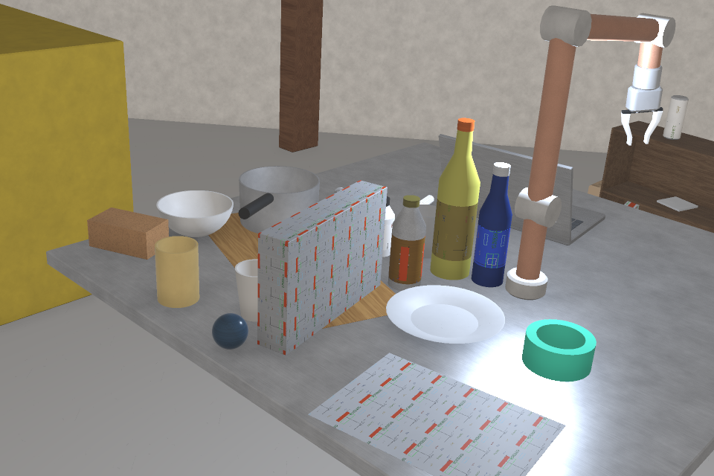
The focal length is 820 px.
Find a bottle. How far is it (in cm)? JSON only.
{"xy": [493, 231], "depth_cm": 149.3}
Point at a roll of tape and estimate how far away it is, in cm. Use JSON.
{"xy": [558, 358], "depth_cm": 124.6}
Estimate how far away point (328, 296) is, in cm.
135.5
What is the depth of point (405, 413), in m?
1.164
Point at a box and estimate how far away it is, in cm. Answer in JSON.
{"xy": [126, 232], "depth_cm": 156.0}
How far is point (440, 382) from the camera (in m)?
1.239
